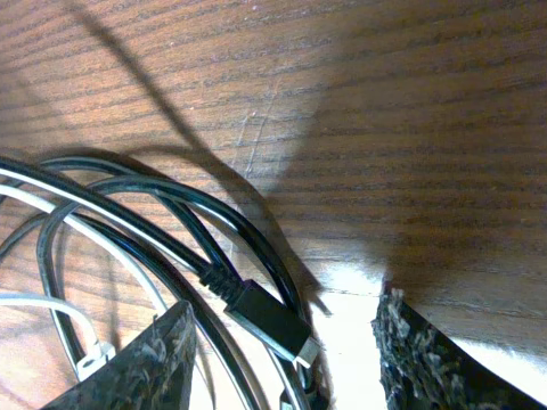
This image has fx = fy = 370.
<question>Please compute the straight-line distance between the small white plug at <90, 359> and pixel <365, 49>. I need it in cm.</question>
<answer>16 cm.</answer>
<question>So how far away from us is pixel <149, 374> in this picture? I need it in cm.</question>
<answer>7 cm.</answer>
<question>For this image, determine the depth of pixel <516, 286>. I need it in cm.</question>
<answer>8 cm.</answer>
<question>Is the small white plug at <90, 359> less than 7 cm from the camera? (yes/no)</question>
<answer>No.</answer>
<question>Could you estimate how far pixel <462, 336> is from the camera? I need it in cm.</question>
<answer>9 cm.</answer>
<question>Checking: how far is pixel <149, 374> from pixel <516, 286>? I need it in cm.</question>
<answer>8 cm.</answer>
<question>Is pixel <365, 49> nearer to the camera than pixel <125, 101>, or the other way round?</question>
<answer>Pixel <365, 49>.</answer>
